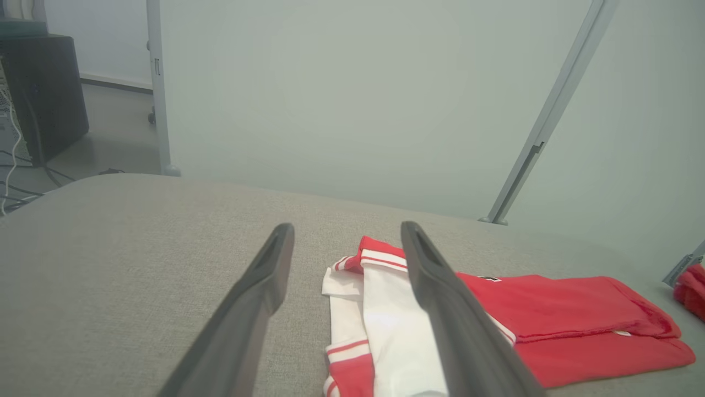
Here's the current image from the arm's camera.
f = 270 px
Question: What depth does the camera see point [461, 364] at? Use centimetres. No need to be exact. Tell me briefly.
Answer: I'd say 6 centimetres.

Question: For this image, determine the depth of point [462, 27]. Use centimetres. No need to be exact. Tell me briefly.
Answer: Close to 60 centimetres.

Question: dist point [461, 364] to point [533, 155]? Use centimetres. No need to be exact. Tell me briefly.
Answer: Roughly 89 centimetres in a straight line.

Question: closest to cam between point [215, 66] and point [533, 155]? Tell me briefly.
Answer: Point [215, 66] sits closer.

Question: What distance separates point [177, 150] from the camera? Use centimetres. No need to be exact. Tell me briefly.
Answer: I'd estimate 68 centimetres.

Question: which one is more distant point [558, 26] or point [585, 175]
Tell me briefly.
Answer: I think point [585, 175].

